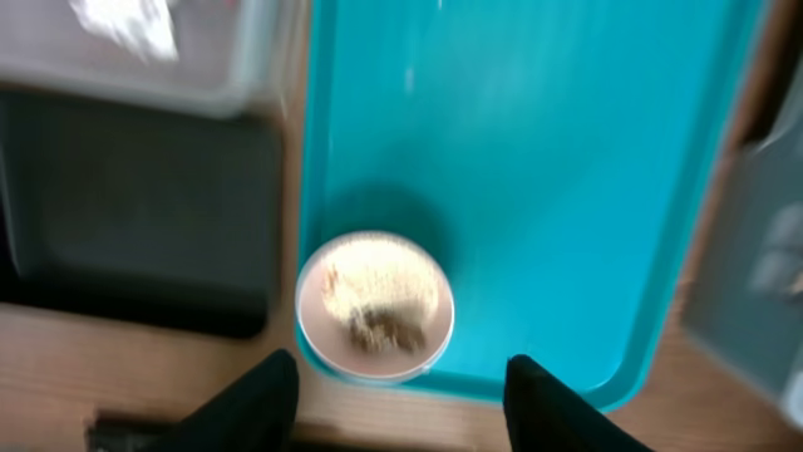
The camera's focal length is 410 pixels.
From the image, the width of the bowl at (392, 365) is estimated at 121 mm.
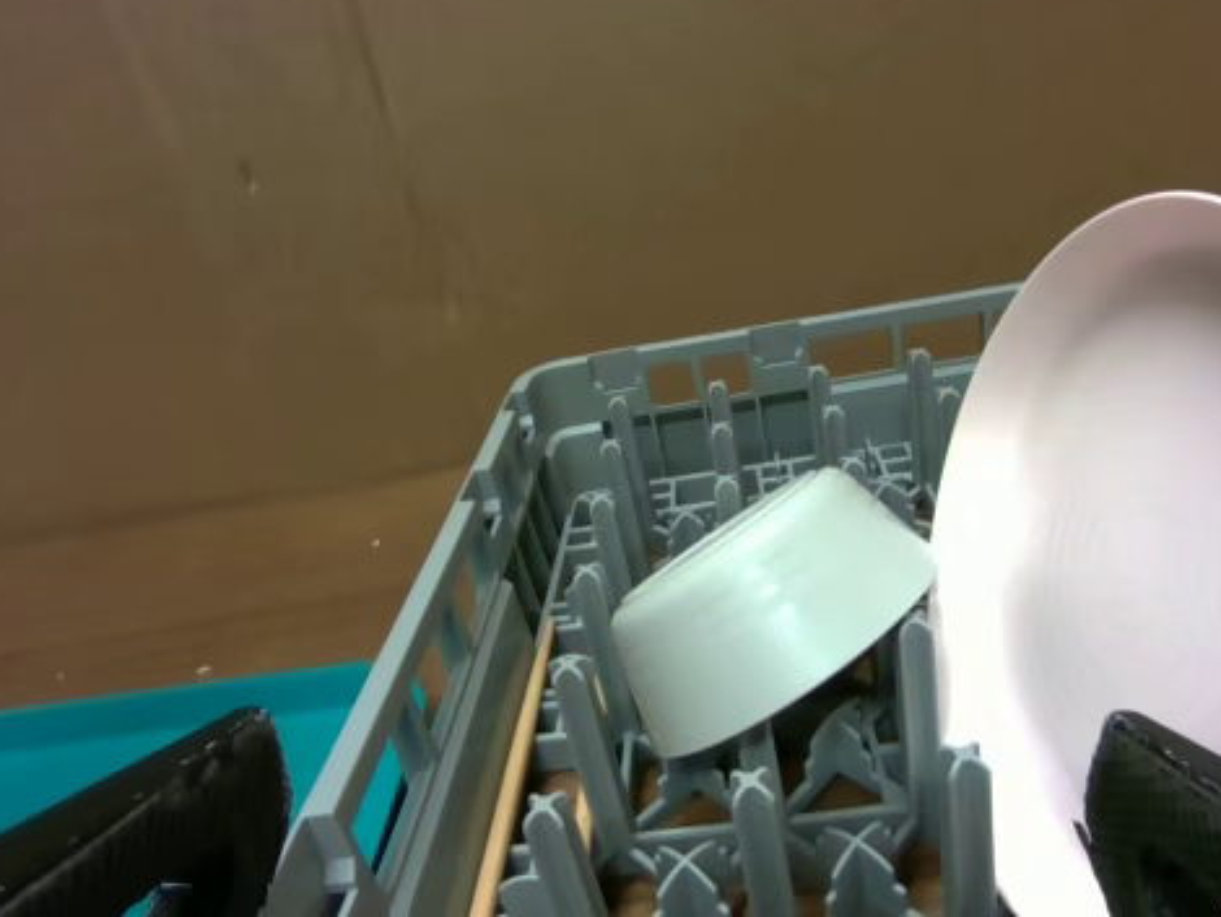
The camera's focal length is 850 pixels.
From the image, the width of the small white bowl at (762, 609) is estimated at 53 mm.
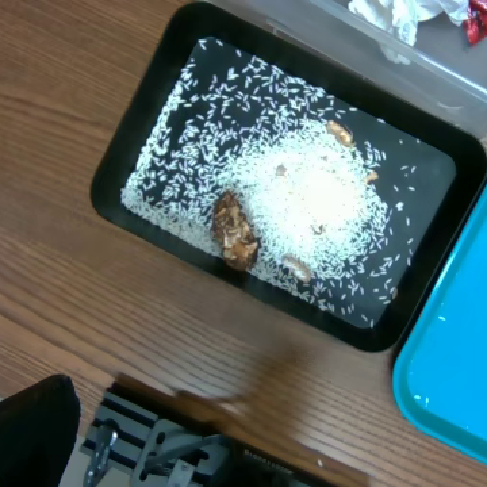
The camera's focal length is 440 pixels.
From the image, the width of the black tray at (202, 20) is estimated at 197 mm.
